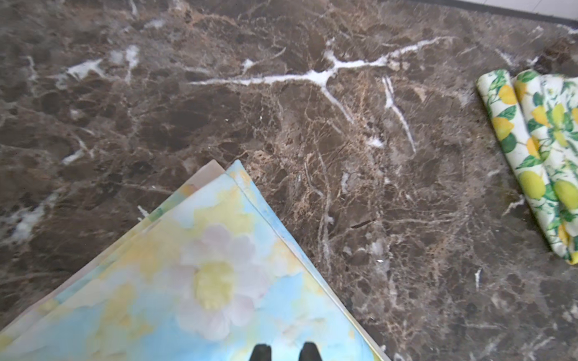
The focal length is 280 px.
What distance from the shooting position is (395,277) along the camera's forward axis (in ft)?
0.642

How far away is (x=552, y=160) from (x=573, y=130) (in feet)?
0.226

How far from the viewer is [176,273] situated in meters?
0.151

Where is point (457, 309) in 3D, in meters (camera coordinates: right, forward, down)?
(0.123, 0.203, 0.089)

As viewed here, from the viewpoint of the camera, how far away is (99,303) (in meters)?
0.136

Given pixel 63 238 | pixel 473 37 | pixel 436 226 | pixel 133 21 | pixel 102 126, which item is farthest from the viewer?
pixel 473 37

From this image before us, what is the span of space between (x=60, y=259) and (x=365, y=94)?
23.4 cm

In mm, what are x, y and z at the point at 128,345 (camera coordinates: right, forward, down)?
(-80, 134, 77)

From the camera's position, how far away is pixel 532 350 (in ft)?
0.698

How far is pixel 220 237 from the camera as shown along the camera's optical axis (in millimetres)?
165

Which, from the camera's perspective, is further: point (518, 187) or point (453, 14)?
point (453, 14)

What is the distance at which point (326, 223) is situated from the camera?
19.3 centimetres

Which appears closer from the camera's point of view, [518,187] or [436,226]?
[436,226]

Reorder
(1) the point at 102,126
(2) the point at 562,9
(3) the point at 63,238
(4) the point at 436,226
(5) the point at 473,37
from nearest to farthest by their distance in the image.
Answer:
(3) the point at 63,238 < (1) the point at 102,126 < (4) the point at 436,226 < (5) the point at 473,37 < (2) the point at 562,9

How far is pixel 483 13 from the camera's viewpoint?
1.165 feet

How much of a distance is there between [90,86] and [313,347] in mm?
185

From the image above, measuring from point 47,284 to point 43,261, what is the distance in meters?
0.011

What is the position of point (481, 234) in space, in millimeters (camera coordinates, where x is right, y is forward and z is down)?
(160, 235, 43)

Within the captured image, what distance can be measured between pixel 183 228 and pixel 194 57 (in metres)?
0.115

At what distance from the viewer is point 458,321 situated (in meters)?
0.200

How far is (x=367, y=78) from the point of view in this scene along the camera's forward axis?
253mm

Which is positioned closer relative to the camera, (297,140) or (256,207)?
(256,207)

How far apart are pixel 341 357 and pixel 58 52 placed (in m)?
0.242
